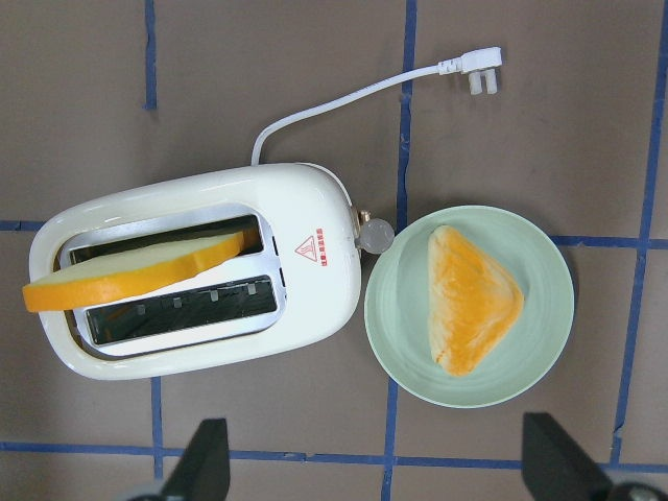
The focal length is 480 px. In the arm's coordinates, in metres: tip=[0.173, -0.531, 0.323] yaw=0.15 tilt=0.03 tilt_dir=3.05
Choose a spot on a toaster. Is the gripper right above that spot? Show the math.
Toaster: pixel (282, 296)
Going straight down, the gripper lands at: (358, 281)
Error right in the image ≈ -0.053 m
Error up in the image ≈ 0.014 m (measured in the arm's xy plane; from this camera angle, the point appears below the landing spot)
Image right, in the arm's axes = (cos(yaw), sin(yaw)) = (cos(0.15), sin(0.15)) = (0.989, 0.149)
Image up, in the arm's axes = (-sin(yaw), cos(yaw)) = (-0.149, 0.989)
Move = error right · image right + error up · image up = -0.053 · (0.989, 0.149) + 0.014 · (-0.149, 0.989) = (-0.055, 0.006) m
Goal = tip + move = (0.173, -0.531) + (-0.055, 0.006) = (0.118, -0.525) m
Distance to move = √((-0.055)² + 0.006²) = 0.055 m
Lined up (within 0.02 m)? 0.055 ≥ 0.02, so no
